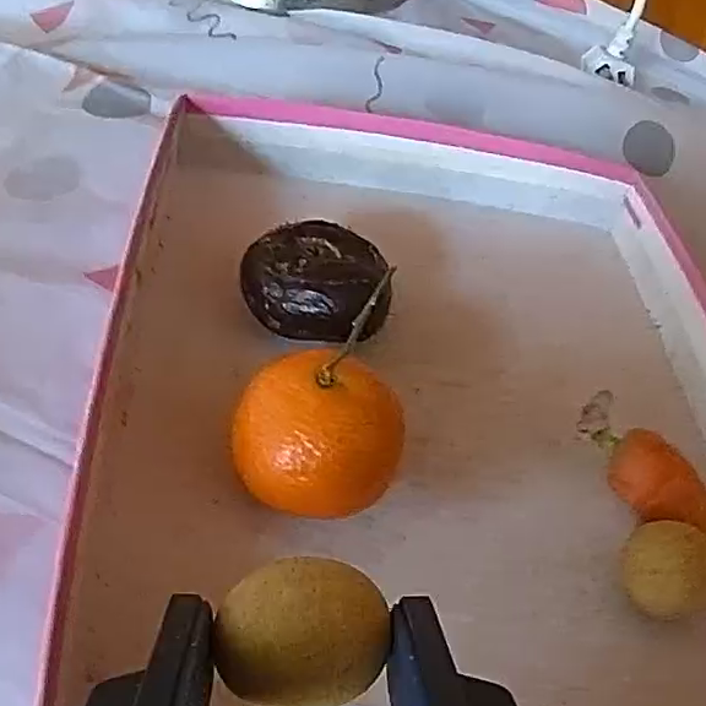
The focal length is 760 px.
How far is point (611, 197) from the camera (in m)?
0.279
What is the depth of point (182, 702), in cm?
9.0
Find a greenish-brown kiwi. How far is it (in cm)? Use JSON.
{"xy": [299, 635], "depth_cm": 10.9}
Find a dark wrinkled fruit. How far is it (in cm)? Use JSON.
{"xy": [318, 280], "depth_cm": 20.8}
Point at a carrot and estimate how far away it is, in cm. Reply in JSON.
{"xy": [671, 482], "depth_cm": 18.9}
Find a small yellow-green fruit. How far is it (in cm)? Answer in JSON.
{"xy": [667, 571], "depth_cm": 16.8}
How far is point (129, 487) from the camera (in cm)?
18.2
